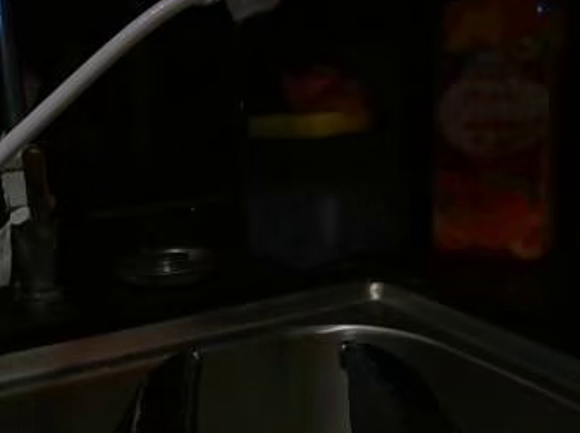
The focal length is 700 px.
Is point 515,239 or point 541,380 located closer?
point 541,380

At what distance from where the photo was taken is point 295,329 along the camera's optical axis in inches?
20.86

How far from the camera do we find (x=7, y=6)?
44.9 centimetres

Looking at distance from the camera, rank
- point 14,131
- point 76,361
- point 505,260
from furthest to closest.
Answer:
point 505,260
point 76,361
point 14,131

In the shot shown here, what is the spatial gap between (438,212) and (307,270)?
120 millimetres

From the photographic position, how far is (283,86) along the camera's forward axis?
1.934ft

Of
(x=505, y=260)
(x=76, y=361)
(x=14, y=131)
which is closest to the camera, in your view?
(x=14, y=131)

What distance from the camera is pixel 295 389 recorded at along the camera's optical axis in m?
0.53

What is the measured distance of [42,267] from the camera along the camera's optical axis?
0.50m

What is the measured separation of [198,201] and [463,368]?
0.897ft

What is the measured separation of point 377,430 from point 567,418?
0.37 metres

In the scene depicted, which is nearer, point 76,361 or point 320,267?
point 76,361

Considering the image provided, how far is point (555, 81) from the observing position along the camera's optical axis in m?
0.55

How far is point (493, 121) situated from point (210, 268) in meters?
0.25

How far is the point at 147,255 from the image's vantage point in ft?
1.89

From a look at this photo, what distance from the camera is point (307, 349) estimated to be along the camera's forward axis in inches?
20.79

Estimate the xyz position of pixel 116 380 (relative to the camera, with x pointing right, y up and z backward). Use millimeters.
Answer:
(-123, -116, -474)

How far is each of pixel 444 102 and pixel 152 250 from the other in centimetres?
27.0

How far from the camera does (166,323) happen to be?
51.2 centimetres

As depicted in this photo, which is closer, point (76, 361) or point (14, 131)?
point (14, 131)

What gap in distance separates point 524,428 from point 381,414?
0.39m

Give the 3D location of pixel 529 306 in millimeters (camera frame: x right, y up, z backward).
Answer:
(165, -63, -494)

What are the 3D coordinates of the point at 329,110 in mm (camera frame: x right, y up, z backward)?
(31, 86, -574)
